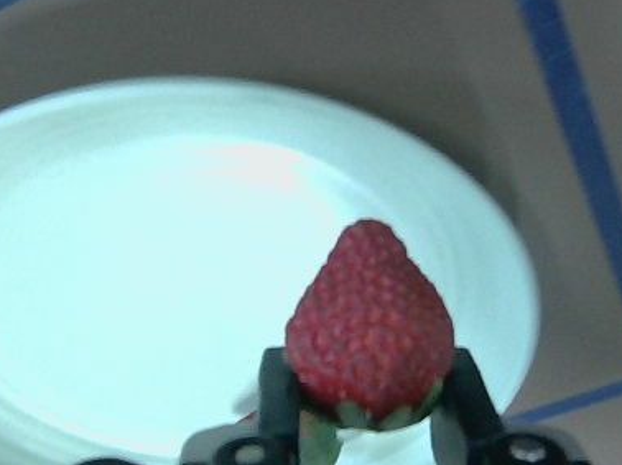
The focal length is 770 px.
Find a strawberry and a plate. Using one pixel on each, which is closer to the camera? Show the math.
Strawberry: at (369, 329), depth ≈ 12.4 cm
Plate: at (68, 291), depth ≈ 23.1 cm
Depths: 12.4 < 23.1
Closer: strawberry
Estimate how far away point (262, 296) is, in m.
0.239
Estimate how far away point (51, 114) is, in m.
0.176
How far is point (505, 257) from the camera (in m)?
0.217
